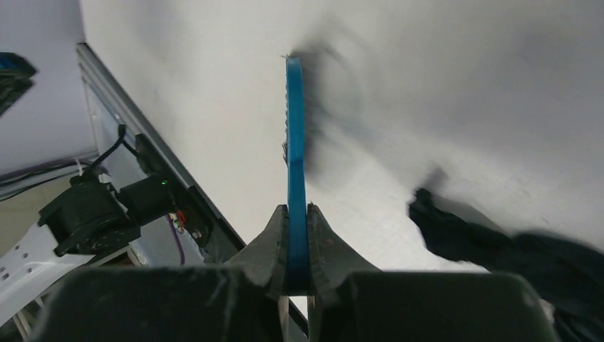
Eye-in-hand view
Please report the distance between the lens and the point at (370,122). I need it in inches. Somewhere near 7.6 inches.
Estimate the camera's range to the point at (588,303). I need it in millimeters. It's about 144 millimeters away.
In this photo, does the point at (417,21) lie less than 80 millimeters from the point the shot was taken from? no
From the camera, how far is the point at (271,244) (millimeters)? Close to 91 millimeters.
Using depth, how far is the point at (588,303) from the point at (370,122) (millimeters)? It comes to 140 millimeters.
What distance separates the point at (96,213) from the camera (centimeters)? 37.2 centimeters or so.
